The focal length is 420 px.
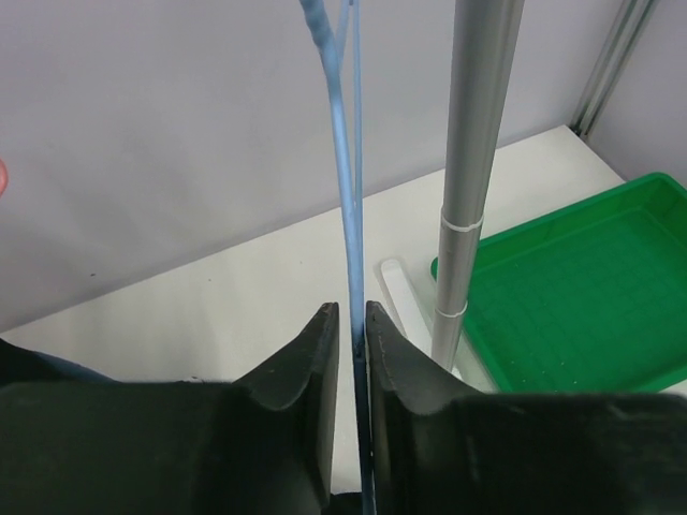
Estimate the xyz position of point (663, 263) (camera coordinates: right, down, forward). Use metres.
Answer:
(0.440, 0.007, 0.579)

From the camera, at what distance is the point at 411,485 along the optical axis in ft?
0.172

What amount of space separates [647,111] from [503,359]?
452mm

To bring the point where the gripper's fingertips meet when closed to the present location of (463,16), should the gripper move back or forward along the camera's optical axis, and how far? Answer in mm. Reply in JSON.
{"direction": "back", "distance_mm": 25}

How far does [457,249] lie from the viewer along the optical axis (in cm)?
22.9

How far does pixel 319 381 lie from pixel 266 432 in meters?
0.039

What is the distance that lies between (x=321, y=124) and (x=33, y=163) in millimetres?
338

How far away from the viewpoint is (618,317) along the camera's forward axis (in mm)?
545

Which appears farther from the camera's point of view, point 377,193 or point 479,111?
point 377,193

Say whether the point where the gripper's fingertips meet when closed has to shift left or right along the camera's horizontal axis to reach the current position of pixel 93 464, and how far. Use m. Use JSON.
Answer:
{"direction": "left", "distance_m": 0.020}

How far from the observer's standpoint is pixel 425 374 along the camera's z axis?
0.084 metres

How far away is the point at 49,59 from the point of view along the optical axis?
1.272 ft

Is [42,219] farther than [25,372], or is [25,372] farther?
[42,219]

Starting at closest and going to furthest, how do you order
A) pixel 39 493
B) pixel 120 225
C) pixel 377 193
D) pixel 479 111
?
pixel 39 493
pixel 479 111
pixel 120 225
pixel 377 193

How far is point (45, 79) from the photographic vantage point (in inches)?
15.73

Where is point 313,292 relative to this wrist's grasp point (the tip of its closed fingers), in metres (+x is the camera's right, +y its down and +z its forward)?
(-0.052, 0.031, 0.465)

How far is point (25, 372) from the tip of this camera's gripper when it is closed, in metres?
0.257

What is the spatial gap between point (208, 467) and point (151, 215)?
0.612 metres

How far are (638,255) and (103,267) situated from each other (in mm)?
778

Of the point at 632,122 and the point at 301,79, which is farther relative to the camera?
the point at 632,122

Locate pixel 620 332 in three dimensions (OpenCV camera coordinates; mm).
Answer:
(350, 95, 534)

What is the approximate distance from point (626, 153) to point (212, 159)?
0.668m

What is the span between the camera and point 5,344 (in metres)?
0.275

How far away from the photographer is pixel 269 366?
0.089m

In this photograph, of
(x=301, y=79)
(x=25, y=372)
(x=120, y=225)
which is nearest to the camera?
(x=25, y=372)

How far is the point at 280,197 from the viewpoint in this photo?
0.644m

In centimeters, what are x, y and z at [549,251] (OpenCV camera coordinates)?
(29.1, -1.0, 60.8)
